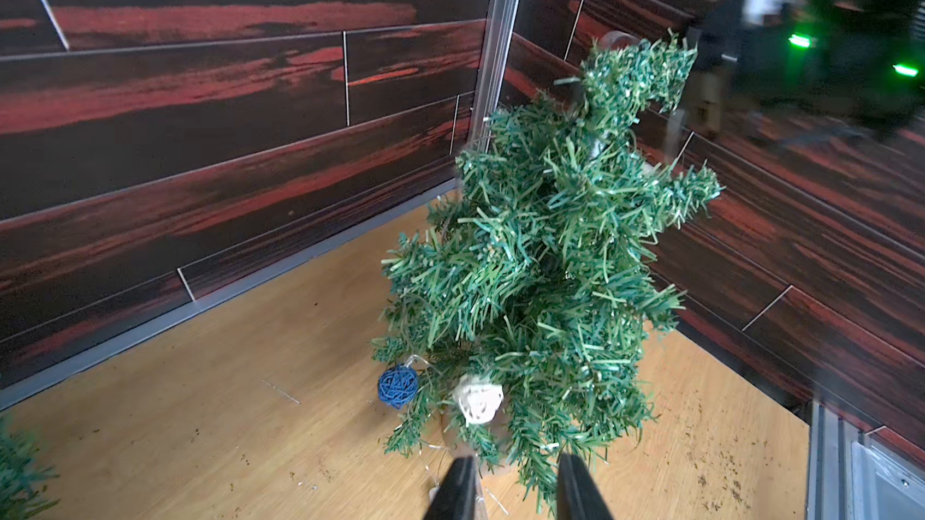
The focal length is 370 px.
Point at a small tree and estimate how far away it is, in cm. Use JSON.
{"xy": [547, 276], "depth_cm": 23.1}
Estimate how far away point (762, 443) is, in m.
0.52
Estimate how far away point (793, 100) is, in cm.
24.5
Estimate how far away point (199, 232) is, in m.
0.41
